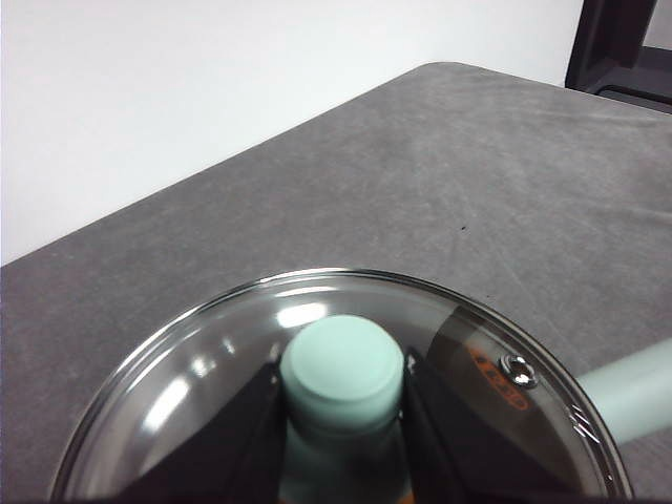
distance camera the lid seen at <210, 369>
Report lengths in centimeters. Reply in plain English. The camera is separated from the lid seen at <210, 369> by 16.2 centimeters.
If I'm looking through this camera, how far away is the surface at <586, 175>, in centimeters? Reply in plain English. The z-distance from the camera to the surface at <586, 175> is 51.4 centimeters.
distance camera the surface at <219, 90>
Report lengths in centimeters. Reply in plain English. From the viewpoint of this photo, the surface at <219, 90> is 53.1 centimeters away.
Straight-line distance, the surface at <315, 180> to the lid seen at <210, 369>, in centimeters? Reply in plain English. Straight-line distance, the surface at <315, 180> to the lid seen at <210, 369>: 38.9 centimeters.
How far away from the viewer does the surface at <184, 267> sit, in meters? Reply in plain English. The range from the camera to the surface at <184, 267> is 0.429 meters.
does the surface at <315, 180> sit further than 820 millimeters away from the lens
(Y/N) N.
